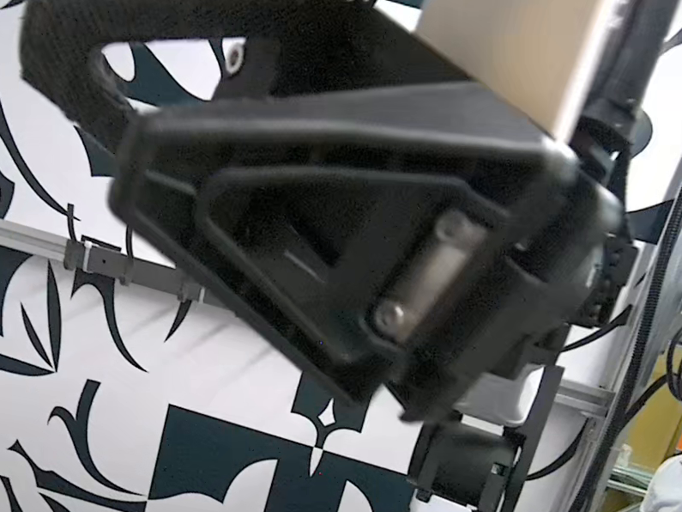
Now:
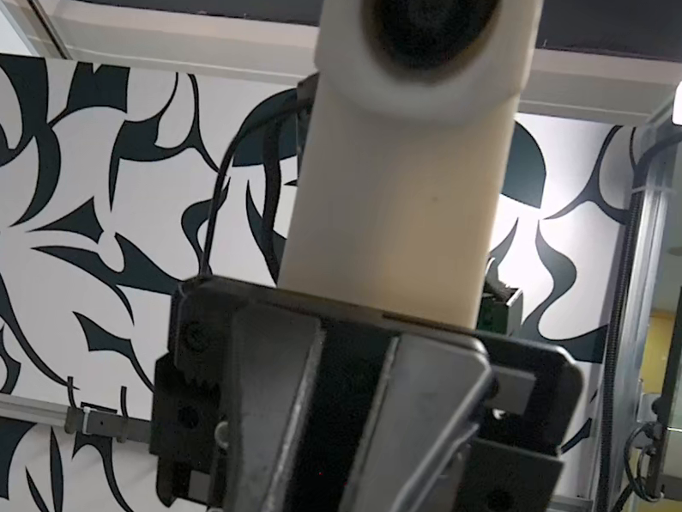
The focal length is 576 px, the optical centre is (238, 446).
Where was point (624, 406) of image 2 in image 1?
[672, 295]
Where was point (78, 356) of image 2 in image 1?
[79, 180]
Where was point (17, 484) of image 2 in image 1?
[12, 320]
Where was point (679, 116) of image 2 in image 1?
out of view
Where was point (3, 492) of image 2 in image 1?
out of view
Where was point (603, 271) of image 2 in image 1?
out of view
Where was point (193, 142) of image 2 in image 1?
out of view
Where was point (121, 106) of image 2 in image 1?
out of view
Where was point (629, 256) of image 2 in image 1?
out of view
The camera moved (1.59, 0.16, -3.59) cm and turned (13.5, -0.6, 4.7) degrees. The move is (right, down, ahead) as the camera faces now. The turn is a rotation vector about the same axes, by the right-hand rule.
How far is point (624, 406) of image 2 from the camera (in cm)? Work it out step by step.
In image 1: (672, 295)
Lens distortion: small, but non-square pixels can throw off triangulation
Depth ≈ 71.9 cm
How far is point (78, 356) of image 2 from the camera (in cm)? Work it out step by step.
In image 1: (79, 180)
Lens distortion: small, but non-square pixels can throw off triangulation
Depth ≈ 83.7 cm
